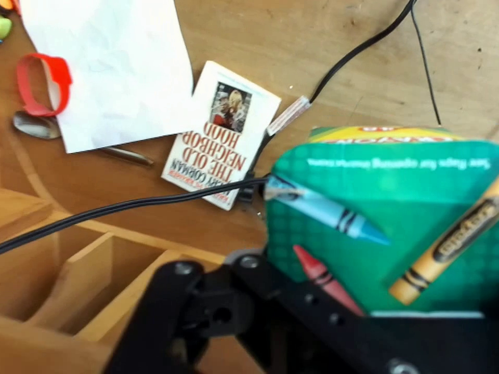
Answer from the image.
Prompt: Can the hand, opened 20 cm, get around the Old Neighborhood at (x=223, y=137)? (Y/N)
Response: Y

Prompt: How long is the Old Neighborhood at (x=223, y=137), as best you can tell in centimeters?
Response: 16.9 cm

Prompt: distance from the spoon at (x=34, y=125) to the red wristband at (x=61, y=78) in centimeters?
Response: 9.0 cm

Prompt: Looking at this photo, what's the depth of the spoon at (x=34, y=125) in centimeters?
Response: 54.7 cm

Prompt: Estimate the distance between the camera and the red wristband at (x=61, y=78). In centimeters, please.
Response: 51.3 cm

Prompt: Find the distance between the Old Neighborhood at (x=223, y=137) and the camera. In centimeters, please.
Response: 51.4 cm

